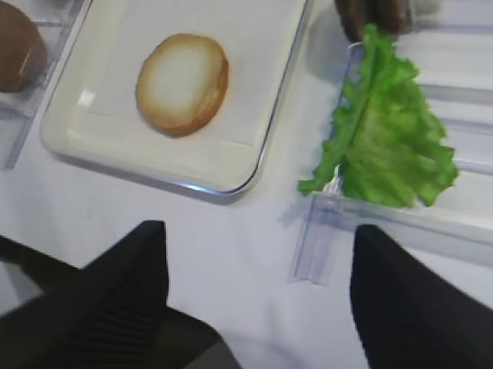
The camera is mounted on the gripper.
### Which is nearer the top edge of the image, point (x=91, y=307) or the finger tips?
the finger tips

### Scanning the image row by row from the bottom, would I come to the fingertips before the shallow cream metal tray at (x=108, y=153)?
yes

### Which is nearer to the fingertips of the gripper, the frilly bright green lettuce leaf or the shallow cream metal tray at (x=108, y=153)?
frilly bright green lettuce leaf

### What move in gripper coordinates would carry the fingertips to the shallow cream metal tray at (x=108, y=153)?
left 5.9 inches, down 3.6 inches, forward 11.8 inches

